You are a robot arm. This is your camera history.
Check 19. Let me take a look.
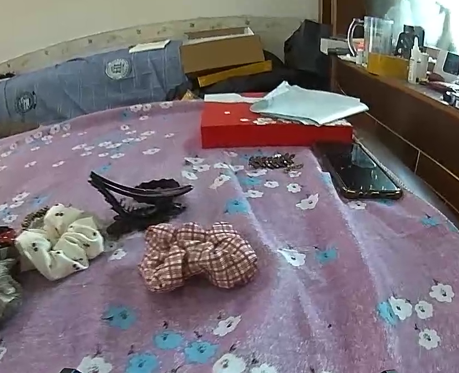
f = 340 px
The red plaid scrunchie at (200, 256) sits 24.2 cm from the camera.
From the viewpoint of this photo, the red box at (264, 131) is 50.7 cm away.
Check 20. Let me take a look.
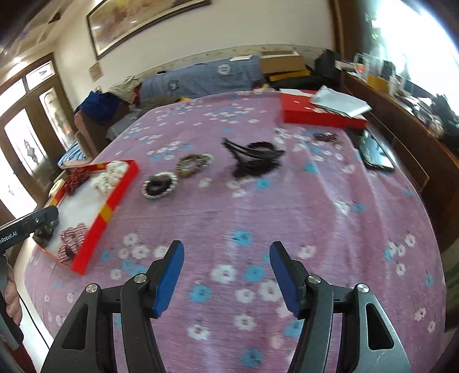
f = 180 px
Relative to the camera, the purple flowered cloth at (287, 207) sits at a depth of 23.1 cm.
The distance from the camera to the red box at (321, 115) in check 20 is 35.2 cm.
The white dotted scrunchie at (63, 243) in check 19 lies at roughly 27.7 cm from the camera.
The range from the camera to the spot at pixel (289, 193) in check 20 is 24.6 cm.
